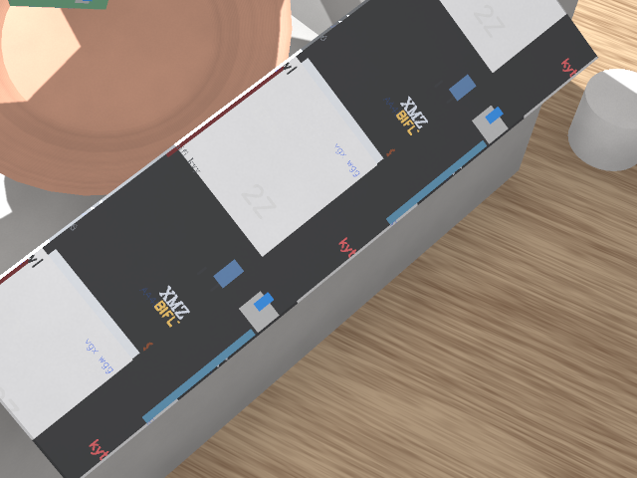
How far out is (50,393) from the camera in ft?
0.846

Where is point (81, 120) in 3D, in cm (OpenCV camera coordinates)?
(-11.7, -5.8, 48.3)

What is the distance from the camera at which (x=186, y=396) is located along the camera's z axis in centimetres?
37.7

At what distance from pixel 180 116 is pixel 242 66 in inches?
1.57

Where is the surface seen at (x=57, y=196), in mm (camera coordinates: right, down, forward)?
(-131, -21, 491)

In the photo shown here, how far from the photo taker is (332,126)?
0.276m

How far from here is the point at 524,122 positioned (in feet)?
1.555

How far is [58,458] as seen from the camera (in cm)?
25.8

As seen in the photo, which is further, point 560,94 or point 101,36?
point 560,94

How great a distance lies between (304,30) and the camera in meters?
0.566

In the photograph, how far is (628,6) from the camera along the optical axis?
595 millimetres

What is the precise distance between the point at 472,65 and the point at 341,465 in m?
0.205

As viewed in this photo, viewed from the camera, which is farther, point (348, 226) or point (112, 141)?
point (112, 141)

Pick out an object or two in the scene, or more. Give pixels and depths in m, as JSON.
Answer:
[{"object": "cylinder", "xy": [607, 121], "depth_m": 0.495}]

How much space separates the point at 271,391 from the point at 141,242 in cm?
19.0

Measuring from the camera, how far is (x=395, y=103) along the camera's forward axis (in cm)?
28.0

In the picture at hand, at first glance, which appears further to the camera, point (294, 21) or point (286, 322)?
point (294, 21)

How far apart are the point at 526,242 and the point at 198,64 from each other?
18.9 centimetres
